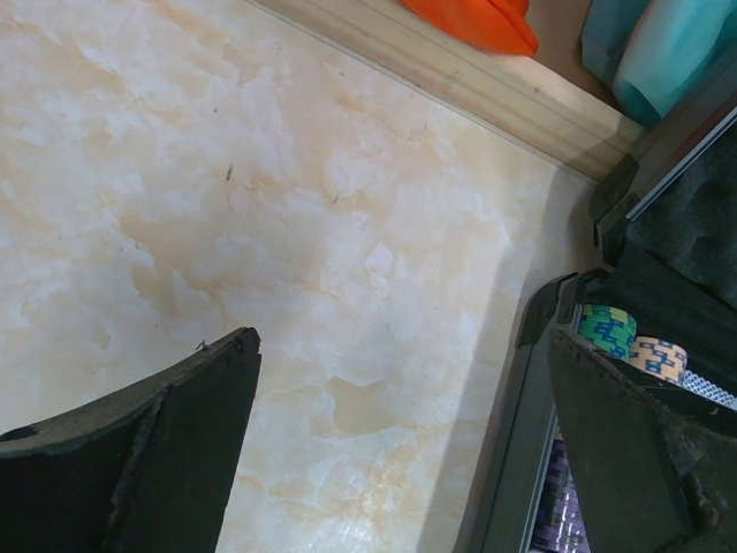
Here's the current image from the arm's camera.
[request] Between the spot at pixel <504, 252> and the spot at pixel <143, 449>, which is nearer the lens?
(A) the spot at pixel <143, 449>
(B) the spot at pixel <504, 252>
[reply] A
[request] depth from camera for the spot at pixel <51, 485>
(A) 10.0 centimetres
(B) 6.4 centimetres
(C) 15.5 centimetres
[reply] B
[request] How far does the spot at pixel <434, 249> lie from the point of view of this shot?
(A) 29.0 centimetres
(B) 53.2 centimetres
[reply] A
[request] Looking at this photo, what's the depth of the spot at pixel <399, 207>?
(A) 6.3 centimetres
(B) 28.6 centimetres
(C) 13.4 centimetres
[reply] B
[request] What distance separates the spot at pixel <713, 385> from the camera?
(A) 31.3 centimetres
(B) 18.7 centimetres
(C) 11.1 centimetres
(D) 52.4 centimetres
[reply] A
